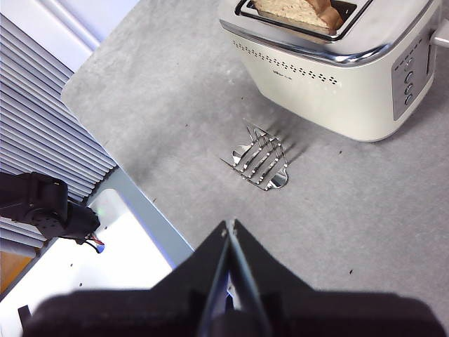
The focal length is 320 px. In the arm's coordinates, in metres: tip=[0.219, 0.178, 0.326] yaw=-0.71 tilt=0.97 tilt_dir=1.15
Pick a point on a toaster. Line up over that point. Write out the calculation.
Toaster: pixel (356, 78)
Spot straight below the gripper: (329, 322)
Offset right in the picture ≈ 0.075 m
Offset up in the picture ≈ 0.203 m
Picture right, in the arm's axes = (cos(yaw), sin(yaw)) = (cos(-0.71), sin(-0.71)) = (0.758, -0.652)
Picture up, in the arm's axes = (-sin(yaw), cos(yaw)) = (0.652, 0.758)
Move = offset right × picture right + offset up × picture up = 0.075 × (0.758, -0.652) + 0.203 × (0.652, 0.758) = (0.189, 0.105) m
Goal = tip + move = (0.219, 0.178) + (0.189, 0.105) = (0.408, 0.283) m
Length of the move = √(0.189² + 0.105²) = 0.216 m
Lined up before moving (within 0.02 m)? 0.216 ≥ 0.02, so no
